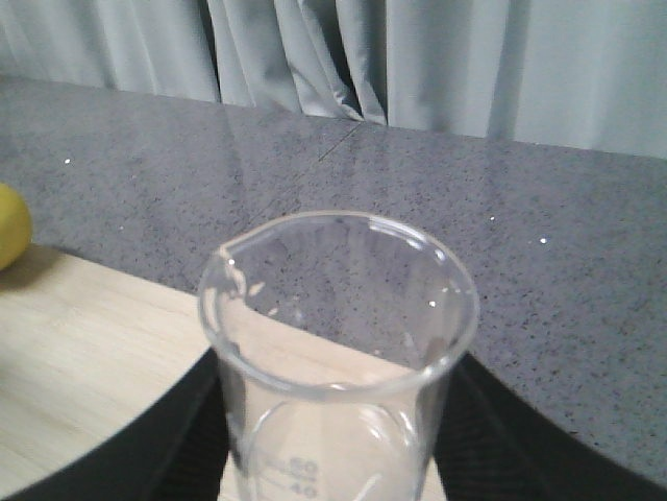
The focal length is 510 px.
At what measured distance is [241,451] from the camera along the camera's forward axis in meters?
0.099

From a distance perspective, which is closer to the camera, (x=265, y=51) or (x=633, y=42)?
(x=633, y=42)

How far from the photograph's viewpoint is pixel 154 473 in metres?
0.068

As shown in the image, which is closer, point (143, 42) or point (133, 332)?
point (133, 332)

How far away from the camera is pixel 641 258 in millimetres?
342

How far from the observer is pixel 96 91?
0.732 metres

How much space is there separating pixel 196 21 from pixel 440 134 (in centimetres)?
32.6

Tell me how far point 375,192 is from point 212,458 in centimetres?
36.1

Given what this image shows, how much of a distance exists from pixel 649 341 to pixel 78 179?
1.597 feet

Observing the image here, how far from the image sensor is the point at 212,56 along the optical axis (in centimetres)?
64.4

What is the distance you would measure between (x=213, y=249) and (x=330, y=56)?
266 millimetres

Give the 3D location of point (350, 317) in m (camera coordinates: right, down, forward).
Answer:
(0.003, 0.019, 0.121)

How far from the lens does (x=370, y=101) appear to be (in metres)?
0.553

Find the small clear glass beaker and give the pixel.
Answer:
(340, 323)

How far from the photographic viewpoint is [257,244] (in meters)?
0.100

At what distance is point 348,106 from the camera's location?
0.569 metres

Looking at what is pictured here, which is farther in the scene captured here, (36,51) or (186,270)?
(36,51)

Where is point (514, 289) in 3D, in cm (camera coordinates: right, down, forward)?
(11.2, 3.2, 32.5)
